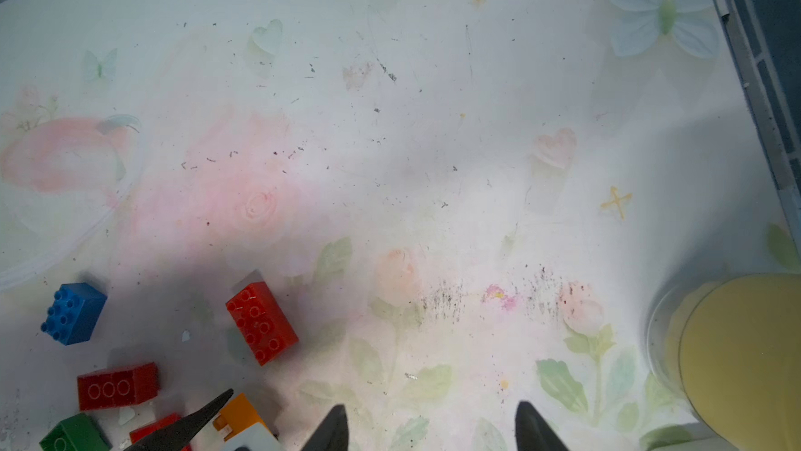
Trading the positions of the small green brick @ (75,448) and the studs-up red brick @ (255,312), which of them, the small green brick @ (75,448) or the studs-up red brick @ (255,312), moves to the left? -> the studs-up red brick
Sweeping your gaze down the frame from its upper edge, which would you notice first, the studs-up red brick @ (255,312) or the small green brick @ (75,448)? -> the studs-up red brick
If a sideways scanning beam hits the studs-up red brick @ (255,312) after the small green brick @ (75,448), is it travelling toward the right or left? -> right
